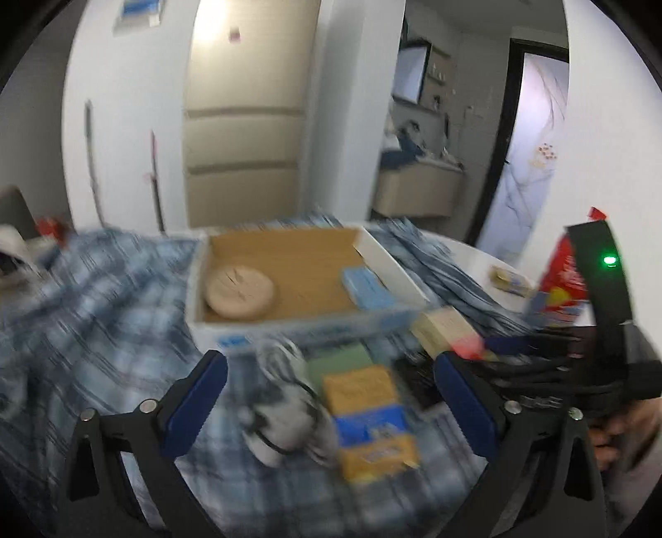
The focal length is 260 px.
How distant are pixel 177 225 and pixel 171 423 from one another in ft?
5.581

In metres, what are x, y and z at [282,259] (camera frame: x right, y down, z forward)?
(-0.069, -0.028, 0.358)

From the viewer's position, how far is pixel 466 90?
4.814 feet

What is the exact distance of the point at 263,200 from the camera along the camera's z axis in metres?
1.103

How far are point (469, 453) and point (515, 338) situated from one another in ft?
0.354

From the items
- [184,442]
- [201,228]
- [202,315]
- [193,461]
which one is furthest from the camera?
[201,228]

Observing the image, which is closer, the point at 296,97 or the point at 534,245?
the point at 534,245

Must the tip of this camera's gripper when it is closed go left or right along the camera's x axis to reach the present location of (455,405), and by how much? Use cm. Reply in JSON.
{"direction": "right", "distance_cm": 4.8}

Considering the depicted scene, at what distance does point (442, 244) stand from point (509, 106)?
1.871 m

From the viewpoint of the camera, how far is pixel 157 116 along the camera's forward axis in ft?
3.149

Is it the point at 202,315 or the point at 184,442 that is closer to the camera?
the point at 184,442

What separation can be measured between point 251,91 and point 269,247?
2.805ft

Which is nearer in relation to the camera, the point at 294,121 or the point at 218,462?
the point at 218,462

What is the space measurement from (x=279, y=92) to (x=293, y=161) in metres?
0.333

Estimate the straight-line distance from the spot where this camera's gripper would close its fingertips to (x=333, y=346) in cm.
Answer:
12.1

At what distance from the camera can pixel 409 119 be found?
1.635 m

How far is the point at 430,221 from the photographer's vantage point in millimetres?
2230

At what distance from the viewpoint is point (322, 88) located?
48.85 inches

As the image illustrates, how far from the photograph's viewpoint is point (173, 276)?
0.293 m

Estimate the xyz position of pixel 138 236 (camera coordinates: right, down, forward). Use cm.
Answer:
(-33.4, -7.3, 34.4)

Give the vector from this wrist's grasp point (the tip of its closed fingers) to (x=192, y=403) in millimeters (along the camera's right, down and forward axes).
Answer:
(-48, 9, -59)

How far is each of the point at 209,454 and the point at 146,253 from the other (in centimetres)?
31.7

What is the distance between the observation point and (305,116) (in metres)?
0.942

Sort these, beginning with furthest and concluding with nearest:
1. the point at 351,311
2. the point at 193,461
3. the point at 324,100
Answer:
the point at 324,100, the point at 351,311, the point at 193,461

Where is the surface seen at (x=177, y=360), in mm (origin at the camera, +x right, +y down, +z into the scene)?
(-138, 73, 191)

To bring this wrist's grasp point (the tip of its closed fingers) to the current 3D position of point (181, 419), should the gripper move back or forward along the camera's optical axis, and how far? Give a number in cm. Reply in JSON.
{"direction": "back", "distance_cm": 6.8}

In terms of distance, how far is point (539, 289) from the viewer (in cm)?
28.2
